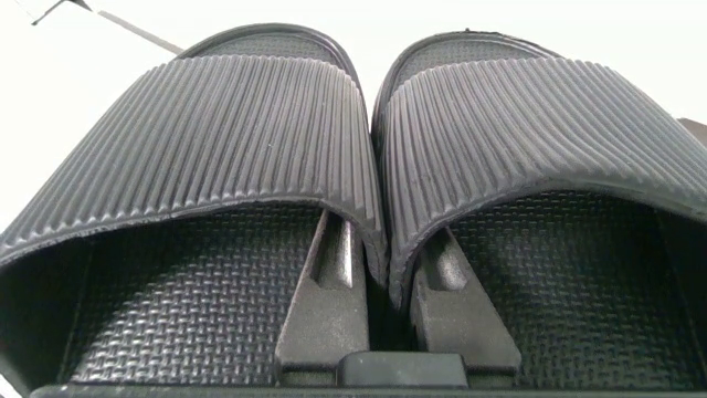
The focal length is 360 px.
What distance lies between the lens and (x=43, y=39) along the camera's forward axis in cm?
158.6

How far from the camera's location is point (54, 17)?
163.6 cm

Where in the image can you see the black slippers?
(365, 144)

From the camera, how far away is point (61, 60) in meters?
1.536
